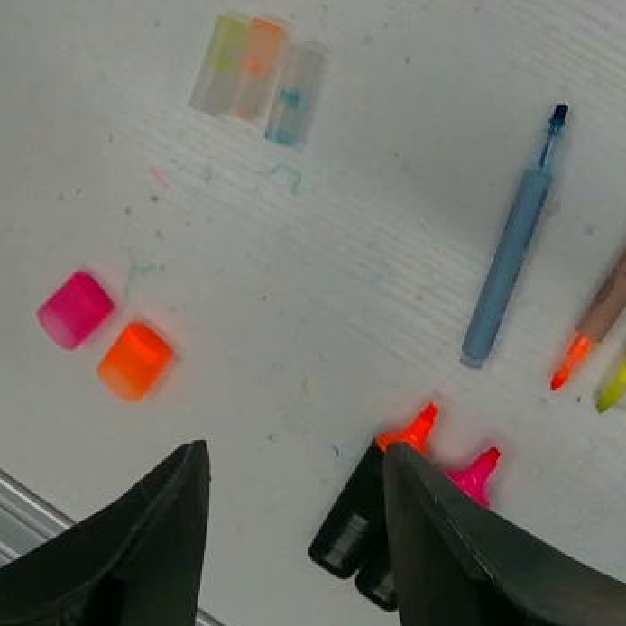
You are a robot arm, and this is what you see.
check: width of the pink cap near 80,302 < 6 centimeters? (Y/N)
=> Y
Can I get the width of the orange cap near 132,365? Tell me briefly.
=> Something like 2.7 centimeters.
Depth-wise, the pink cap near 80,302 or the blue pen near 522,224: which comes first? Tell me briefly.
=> The closer one is the blue pen.
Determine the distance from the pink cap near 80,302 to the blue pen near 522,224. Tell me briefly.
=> That's roughly 20.1 centimeters.
